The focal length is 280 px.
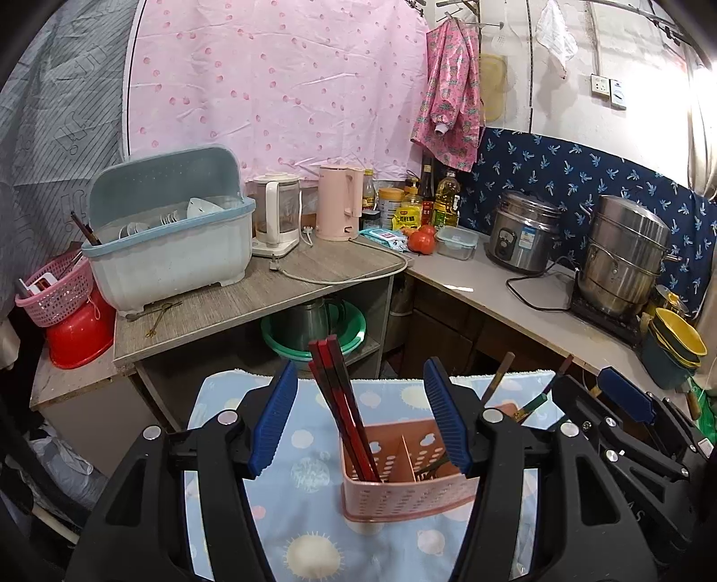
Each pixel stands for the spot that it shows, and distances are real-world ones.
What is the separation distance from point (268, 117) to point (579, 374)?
110.9 centimetres

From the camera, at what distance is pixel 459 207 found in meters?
1.297

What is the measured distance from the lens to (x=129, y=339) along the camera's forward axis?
1.275 ft

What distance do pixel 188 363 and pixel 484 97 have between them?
1.652 metres

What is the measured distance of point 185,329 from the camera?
44.3 cm

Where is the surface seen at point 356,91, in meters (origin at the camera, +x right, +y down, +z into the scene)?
(-0.011, -0.738, 0.828)

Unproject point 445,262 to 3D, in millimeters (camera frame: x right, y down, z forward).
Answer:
(285, -94, 875)

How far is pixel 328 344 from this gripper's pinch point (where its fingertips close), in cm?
6.4

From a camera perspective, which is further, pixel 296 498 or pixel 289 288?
pixel 289 288

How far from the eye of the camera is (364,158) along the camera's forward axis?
1.014m

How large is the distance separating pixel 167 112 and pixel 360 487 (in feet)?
2.835

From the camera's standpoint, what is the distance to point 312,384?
1.440ft

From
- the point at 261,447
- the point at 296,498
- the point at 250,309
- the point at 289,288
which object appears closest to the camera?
the point at 261,447

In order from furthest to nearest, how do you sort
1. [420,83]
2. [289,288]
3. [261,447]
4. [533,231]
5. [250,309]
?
[420,83], [533,231], [289,288], [250,309], [261,447]

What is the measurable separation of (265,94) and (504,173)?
98.3cm

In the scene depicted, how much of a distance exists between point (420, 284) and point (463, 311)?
7.24 inches

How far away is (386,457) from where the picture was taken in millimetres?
258

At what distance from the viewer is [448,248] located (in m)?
0.898

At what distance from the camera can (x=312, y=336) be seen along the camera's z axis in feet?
2.737

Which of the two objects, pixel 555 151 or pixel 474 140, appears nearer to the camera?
pixel 555 151

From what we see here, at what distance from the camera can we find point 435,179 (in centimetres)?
107.3

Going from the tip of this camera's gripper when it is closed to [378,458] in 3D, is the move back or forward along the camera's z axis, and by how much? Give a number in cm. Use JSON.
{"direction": "forward", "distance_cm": 12.7}

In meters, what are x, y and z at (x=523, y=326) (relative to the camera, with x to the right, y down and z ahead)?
(0.395, 0.086, 0.577)

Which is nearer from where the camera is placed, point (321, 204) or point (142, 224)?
point (142, 224)

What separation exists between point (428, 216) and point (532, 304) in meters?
0.578

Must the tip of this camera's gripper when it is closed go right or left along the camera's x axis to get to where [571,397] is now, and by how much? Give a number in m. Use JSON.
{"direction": "right", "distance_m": 0.117}

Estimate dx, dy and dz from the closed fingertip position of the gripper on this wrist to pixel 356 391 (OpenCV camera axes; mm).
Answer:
(-4, 130, 301)
